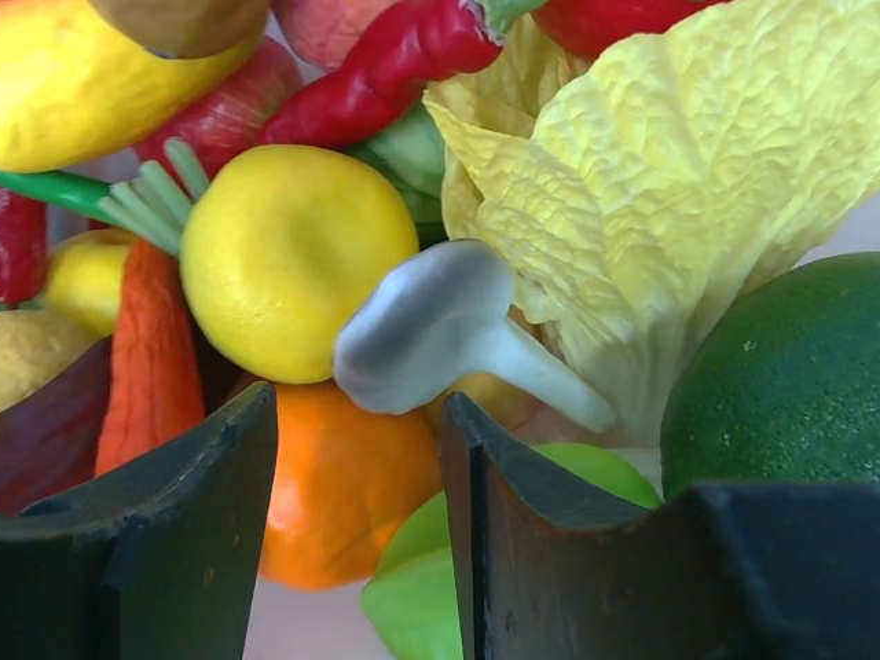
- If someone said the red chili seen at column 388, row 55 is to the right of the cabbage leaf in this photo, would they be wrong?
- Yes
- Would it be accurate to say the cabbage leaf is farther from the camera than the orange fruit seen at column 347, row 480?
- No
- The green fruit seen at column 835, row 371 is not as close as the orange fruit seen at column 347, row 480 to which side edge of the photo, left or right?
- Left
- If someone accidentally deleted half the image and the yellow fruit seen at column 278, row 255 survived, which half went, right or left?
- Right
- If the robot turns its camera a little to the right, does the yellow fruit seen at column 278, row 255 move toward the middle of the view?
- No
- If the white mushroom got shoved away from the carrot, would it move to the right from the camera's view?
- Yes
